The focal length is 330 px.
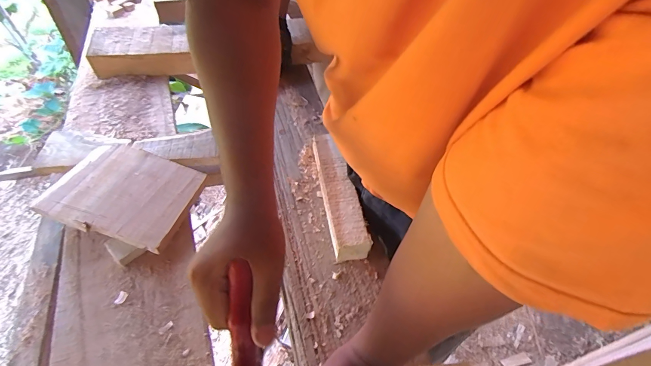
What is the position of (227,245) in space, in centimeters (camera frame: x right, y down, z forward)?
(-8.1, 5.2, 27.6)

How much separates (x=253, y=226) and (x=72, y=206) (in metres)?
0.352

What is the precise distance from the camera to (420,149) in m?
0.225

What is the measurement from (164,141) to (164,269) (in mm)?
242

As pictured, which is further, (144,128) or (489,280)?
(144,128)

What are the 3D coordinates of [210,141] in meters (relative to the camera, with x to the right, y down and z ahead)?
(-0.206, -0.074, 0.597)

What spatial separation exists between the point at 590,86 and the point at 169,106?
2.430 ft

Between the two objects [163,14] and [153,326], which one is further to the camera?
[163,14]

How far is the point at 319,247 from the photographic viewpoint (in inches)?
19.86

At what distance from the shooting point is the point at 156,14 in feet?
3.489

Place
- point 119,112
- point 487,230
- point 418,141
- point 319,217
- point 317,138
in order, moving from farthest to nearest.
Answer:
point 119,112 → point 317,138 → point 319,217 → point 418,141 → point 487,230

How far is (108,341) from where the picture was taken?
402 mm

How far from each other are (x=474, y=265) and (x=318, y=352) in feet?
0.967

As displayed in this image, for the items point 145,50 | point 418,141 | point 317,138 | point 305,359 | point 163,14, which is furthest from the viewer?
point 163,14

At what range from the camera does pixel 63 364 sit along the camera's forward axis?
1.243 feet

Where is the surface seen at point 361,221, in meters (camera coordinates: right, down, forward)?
(0.053, 0.057, 0.489)

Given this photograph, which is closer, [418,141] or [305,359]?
[418,141]

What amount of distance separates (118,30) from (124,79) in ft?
0.463

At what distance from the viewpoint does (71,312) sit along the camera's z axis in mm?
418

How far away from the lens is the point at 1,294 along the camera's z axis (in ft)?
6.690

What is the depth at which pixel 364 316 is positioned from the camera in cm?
44.2

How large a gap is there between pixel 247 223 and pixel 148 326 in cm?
24.9

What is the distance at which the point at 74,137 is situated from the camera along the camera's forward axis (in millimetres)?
596
